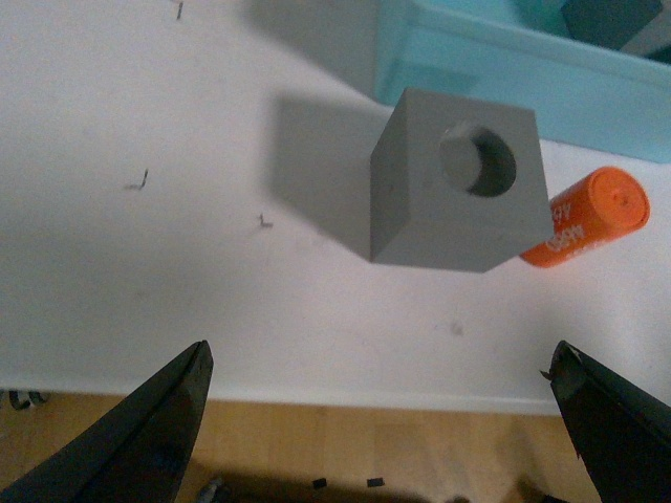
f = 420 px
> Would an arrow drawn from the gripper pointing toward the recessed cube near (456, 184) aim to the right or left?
Right
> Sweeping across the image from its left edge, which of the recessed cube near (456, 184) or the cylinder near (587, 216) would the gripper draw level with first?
The recessed cube
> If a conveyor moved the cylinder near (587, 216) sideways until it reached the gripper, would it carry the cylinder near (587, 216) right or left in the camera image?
Left
